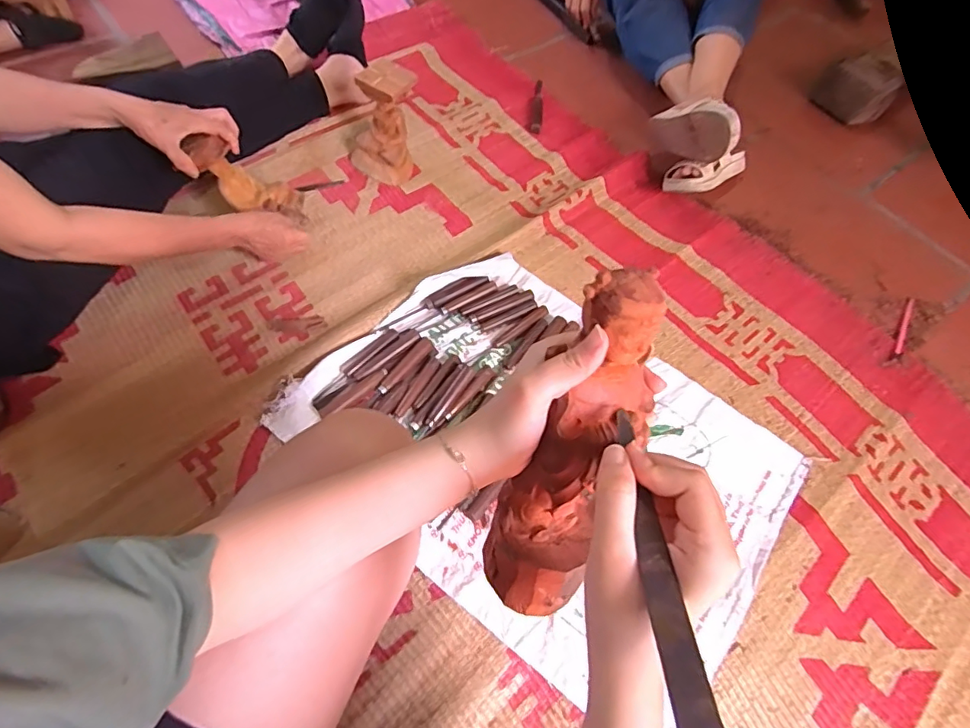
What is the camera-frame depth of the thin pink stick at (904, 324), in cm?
91.7
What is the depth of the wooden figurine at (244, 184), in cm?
83.3
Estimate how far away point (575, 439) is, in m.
0.315
